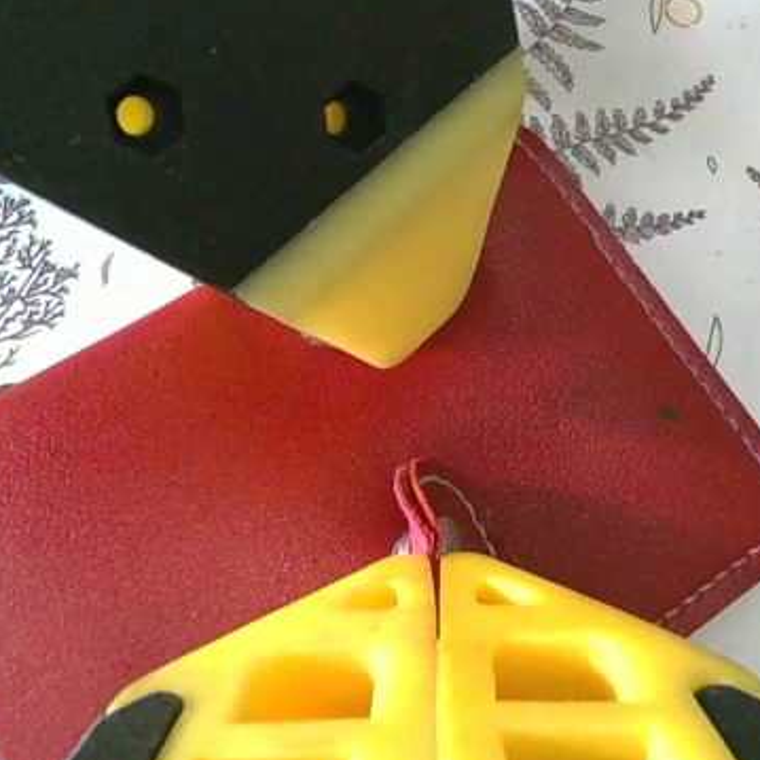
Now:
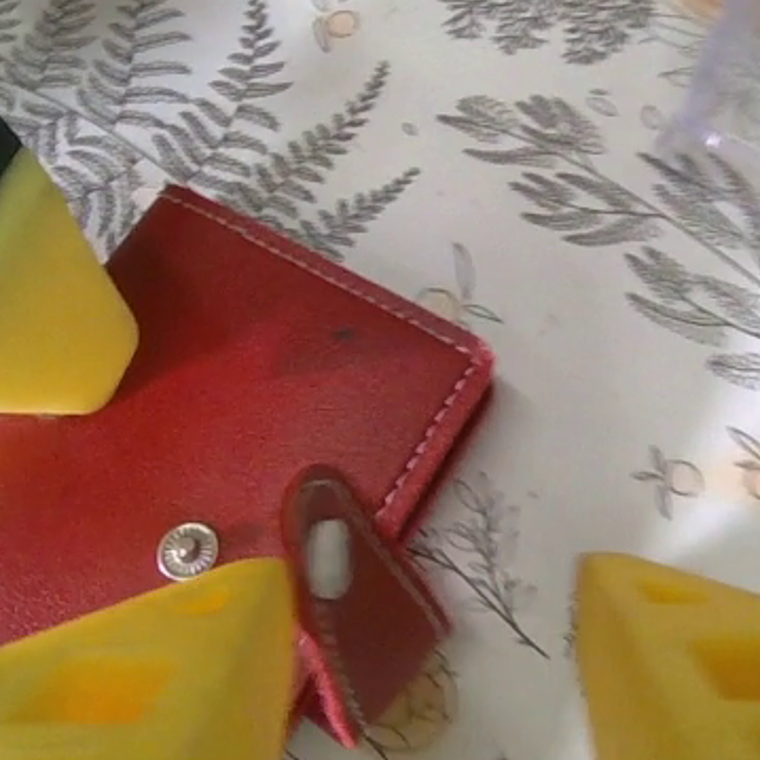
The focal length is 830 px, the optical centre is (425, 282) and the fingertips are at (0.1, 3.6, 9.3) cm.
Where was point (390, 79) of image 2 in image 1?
[711, 99]
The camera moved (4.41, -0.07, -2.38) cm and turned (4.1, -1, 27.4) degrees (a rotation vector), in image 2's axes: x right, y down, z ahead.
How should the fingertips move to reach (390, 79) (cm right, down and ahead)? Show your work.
Same point in image 1: (711, 99)
Lens distortion: small
Corrected for the turn = (711, 99) rotated by (-4.1, 1, -27.4) degrees = (620, 45)
Shift in x = 620 − 390 = 230 px
Pixels from centre = 620 − 425 = 195 px
Depth = (focal length × move right − pixels from centre × move ahead) ÷ shift = (830 × 4.41 − 195 × (-2.38)) ÷ 230 = (3660.3 − (-464.1)) ÷ 230 = 4124.4 ÷ 230 = 17.9 cm
Right of the camera = (x − centre x) × depth ÷ focal length = (390 − 425) × 17.9 ÷ 830 = -0.8 cm
Down from the camera = (y − centre y) × depth ÷ focal length = (79 − 282) × 17.9 ÷ 830 = -4.4 cm
Offset = (right, down, depth) − fingertips = (-0.8, -4.4, 17.9) − (0.1, 3.6, 9.3) = (-0.9, -8.0, 8.6) cm
Between the fingers? no
